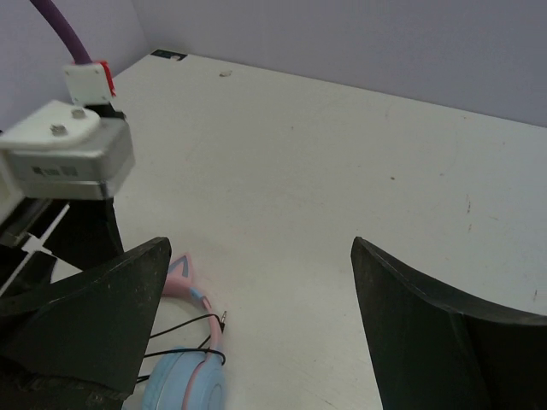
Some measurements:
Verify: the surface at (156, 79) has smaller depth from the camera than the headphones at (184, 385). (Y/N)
N
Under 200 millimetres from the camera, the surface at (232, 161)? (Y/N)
N
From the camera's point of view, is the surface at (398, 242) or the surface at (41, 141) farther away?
surface at (398, 242)
